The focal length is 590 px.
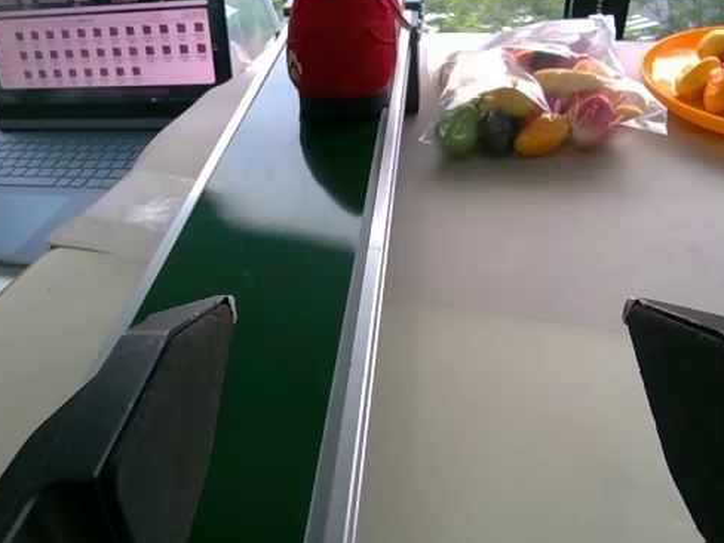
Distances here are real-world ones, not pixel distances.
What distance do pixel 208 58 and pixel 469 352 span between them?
20.25 inches

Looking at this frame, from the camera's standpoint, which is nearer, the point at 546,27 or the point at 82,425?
the point at 82,425

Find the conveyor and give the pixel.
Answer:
(266, 273)

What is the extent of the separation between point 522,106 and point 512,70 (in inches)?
1.30

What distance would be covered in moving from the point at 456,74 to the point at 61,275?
0.310 meters

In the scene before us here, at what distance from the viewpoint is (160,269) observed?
24.3 cm

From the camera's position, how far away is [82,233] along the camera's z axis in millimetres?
386

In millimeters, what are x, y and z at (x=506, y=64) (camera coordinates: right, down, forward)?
(104, -149, 422)

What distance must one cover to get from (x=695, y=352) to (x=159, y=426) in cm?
7.2

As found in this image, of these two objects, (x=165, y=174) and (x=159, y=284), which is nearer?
(x=159, y=284)

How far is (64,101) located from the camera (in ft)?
2.370

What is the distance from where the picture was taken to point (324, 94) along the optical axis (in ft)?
1.071

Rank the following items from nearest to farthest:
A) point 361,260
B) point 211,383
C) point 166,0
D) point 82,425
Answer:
point 82,425, point 211,383, point 361,260, point 166,0

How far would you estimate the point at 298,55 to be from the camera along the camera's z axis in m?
0.320

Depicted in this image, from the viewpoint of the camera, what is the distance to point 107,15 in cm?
66.4

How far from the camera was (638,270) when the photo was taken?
0.323 meters

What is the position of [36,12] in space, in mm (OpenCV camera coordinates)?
(-370, -295, 682)

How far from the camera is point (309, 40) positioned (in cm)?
31.4
